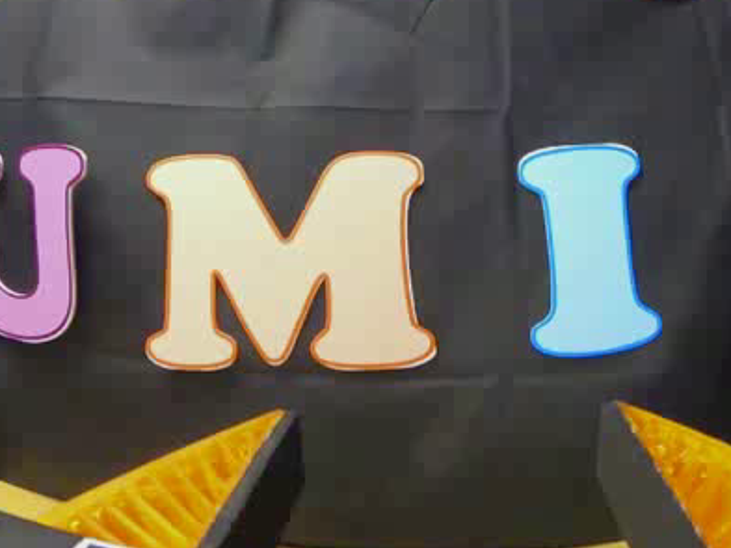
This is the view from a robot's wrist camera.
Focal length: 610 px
Query: I want to know how far the spot at pixel (715, 142) is from the camera. In millimeters, please. Just the number.
Result: 722
Query: Can you estimate how far the spot at pixel (95, 385) is from the spot at pixel (514, 450)? In millimeters, please. Just the number.
Result: 558
Query: What depth would a depth sensor at the camera report for the spot at pixel (216, 145)? In millimeters, please. Just the number.
Result: 752
Query: From where this photo was taken, how far away is the spot at pixel (562, 145)? In millimeters, please. Just the number.
Result: 750
Query: Checking: how far is the spot at pixel (432, 389) from my camera right now? In millimeters, please. Just the number.
Result: 746
Query: Between the spot at pixel (562, 145) and the spot at pixel (611, 392), what's the distance? In millimeters, please. Just the number.
Result: 386
Query: What's the distance from my viewpoint to the spot at pixel (611, 392)? In millimeters, please. Just the number.
Result: 732
